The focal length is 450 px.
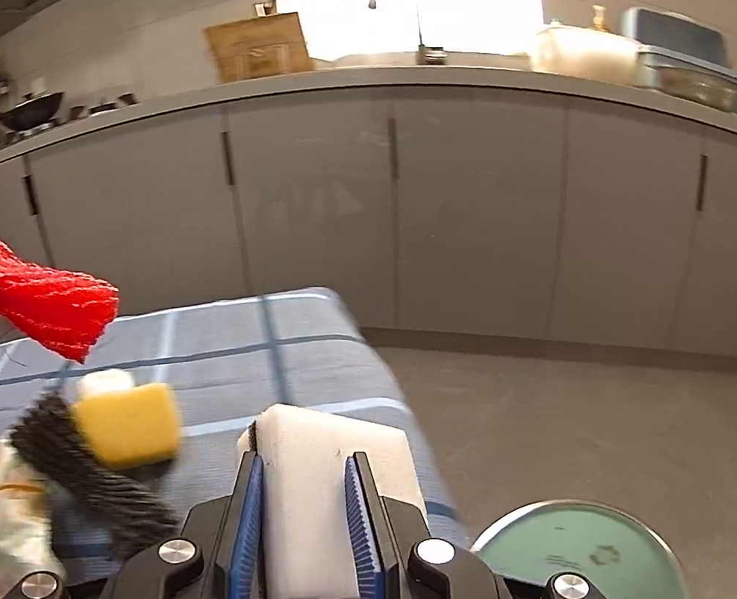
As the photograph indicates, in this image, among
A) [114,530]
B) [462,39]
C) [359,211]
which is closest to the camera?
[114,530]

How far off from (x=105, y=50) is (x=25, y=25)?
0.62 metres

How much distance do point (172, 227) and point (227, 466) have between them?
3.770ft

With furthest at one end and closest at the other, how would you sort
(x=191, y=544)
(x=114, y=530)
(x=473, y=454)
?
(x=473, y=454) > (x=114, y=530) > (x=191, y=544)

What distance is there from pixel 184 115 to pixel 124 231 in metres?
0.44

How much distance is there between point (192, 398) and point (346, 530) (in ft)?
0.88

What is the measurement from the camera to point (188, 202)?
4.003ft

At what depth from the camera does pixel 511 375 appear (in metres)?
1.21

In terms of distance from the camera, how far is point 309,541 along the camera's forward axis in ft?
0.33

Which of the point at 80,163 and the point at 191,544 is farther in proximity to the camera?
the point at 80,163

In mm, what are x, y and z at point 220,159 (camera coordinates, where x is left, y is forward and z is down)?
(387, 1152, -389)

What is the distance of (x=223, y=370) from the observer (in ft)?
1.24

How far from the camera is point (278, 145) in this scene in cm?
111.5

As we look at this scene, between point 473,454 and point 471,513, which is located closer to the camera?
point 471,513

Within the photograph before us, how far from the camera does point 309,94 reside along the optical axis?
3.435 feet

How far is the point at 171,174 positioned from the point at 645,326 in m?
1.43

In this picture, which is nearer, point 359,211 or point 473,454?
point 473,454

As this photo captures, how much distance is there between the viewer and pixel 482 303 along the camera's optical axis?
1214 millimetres

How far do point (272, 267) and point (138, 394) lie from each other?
1.02m

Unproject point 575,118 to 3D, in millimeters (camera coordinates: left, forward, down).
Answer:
(-512, 961, -445)

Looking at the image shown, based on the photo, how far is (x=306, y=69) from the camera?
1.45m

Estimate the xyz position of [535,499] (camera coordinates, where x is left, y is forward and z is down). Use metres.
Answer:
(-0.356, 0.824, 0.394)

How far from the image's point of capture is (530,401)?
1.11m
